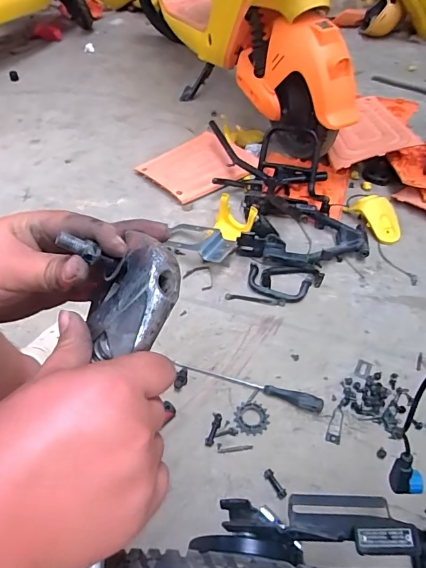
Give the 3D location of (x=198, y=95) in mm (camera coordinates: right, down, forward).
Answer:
(-58, -757, 1682)

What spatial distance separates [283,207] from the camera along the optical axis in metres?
1.028

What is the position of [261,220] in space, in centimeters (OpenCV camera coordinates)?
(13.1, -17.1, 113.4)

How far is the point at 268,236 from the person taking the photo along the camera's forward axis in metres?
1.048

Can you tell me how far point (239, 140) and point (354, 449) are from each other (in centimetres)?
107.2

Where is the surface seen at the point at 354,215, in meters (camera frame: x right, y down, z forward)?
(0.410, -0.199, 1.214)

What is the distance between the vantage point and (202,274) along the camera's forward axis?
103.9 centimetres

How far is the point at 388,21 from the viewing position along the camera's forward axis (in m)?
2.211

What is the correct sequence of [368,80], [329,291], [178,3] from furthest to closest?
[368,80] > [178,3] > [329,291]

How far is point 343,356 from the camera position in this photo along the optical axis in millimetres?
889

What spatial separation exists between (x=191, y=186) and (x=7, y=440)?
1178 mm

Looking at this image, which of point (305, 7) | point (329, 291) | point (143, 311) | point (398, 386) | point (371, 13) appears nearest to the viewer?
point (143, 311)

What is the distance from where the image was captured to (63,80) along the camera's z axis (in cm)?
179.5

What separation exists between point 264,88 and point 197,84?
0.523m

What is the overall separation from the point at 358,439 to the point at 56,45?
6.912ft

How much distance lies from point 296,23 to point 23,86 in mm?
1168

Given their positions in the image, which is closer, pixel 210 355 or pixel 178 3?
pixel 210 355

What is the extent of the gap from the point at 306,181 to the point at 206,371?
679 millimetres

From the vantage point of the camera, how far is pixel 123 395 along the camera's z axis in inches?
7.85

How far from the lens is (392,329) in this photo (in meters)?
0.936

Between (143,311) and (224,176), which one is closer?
(143,311)

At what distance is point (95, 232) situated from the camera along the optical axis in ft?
0.872

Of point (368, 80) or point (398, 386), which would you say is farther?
point (368, 80)
